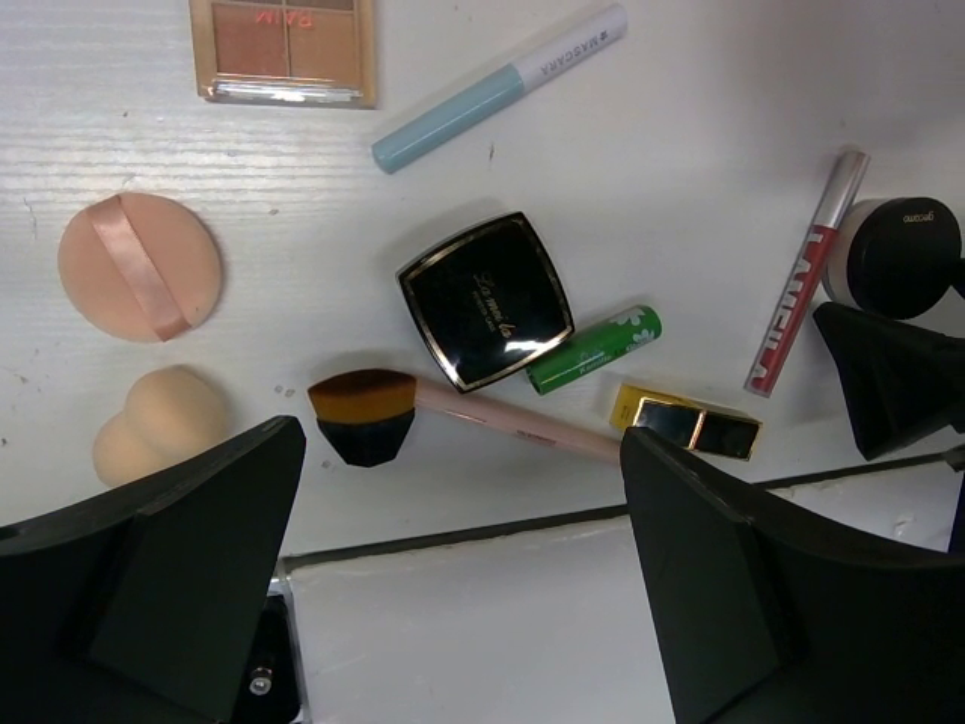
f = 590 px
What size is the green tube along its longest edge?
roughly 6.9 cm
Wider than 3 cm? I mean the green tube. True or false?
false
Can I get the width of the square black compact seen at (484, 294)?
roughly 6.5 cm
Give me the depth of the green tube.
roughly 28.2 cm
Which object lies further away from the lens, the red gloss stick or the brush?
the red gloss stick
